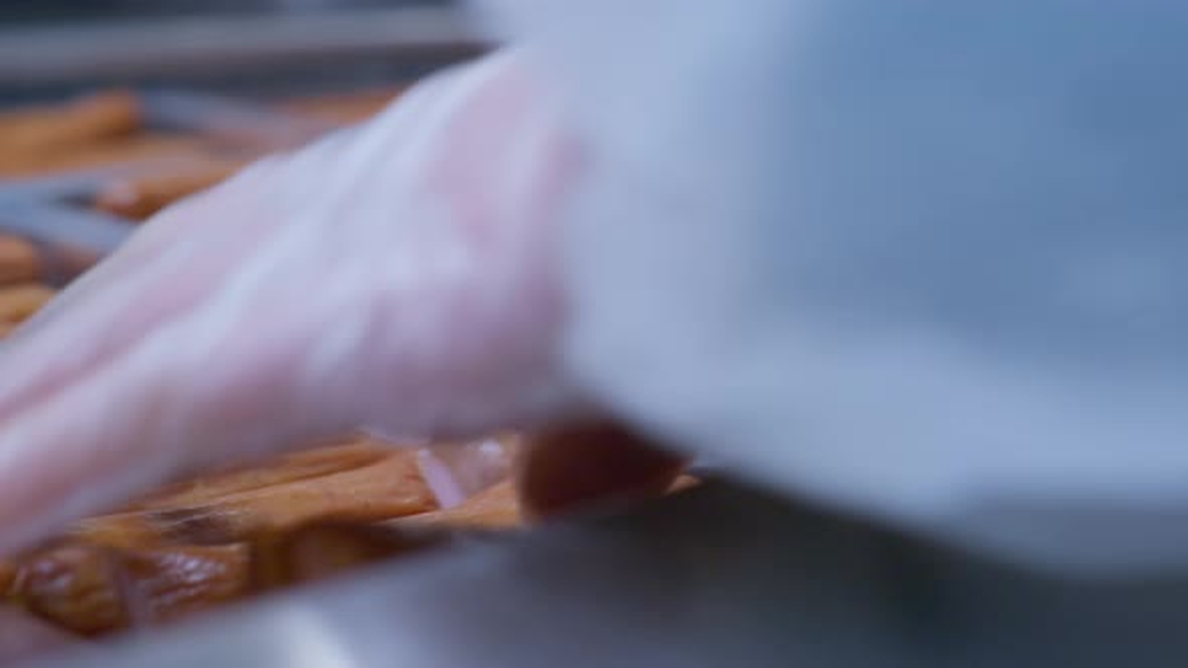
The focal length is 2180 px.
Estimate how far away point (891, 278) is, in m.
0.455
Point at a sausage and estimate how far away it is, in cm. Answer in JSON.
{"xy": [276, 508], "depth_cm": 63.5}
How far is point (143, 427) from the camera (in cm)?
49.2
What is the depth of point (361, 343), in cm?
48.6
